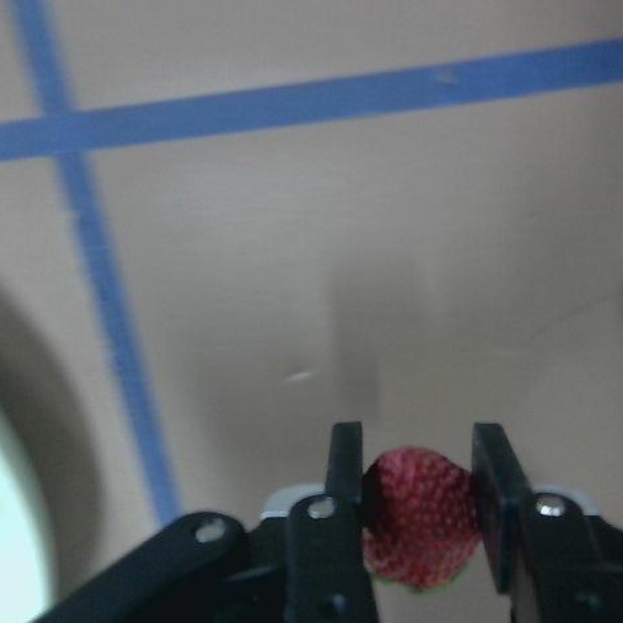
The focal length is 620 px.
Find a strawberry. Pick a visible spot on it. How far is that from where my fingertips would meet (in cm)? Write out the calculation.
Where the fingertips would meet: at (419, 467), depth ≈ 15.9 cm
Strawberry: at (419, 517), depth ≈ 13.6 cm
Forward = object depth - fingertip depth = 13.6 - 15.9 = -2.3 cm
Right of the fingertips ≈ -0.2 cm
Down from the fingertips ≈ 0.5 cm
Total distance = √(forward² + right² + down²) = √((-2.3)² + (-0.2)² + 0.5²) = 2.4 cm
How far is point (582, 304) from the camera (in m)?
0.168
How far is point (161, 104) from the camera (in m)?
0.158
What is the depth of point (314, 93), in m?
0.156
